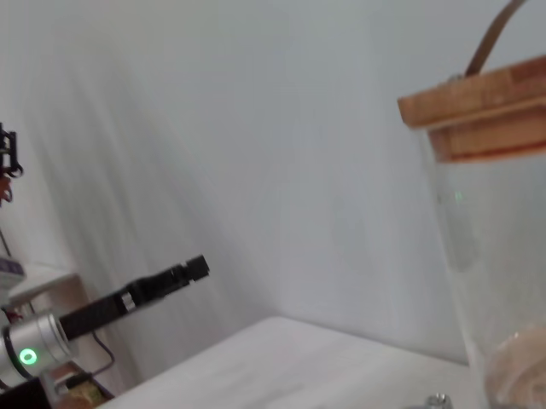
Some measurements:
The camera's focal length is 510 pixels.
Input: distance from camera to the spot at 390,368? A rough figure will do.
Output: 0.66 metres
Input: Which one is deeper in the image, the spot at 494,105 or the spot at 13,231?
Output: the spot at 13,231
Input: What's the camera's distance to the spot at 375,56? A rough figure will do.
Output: 0.58 metres
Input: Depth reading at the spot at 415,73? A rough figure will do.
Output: 0.55 metres
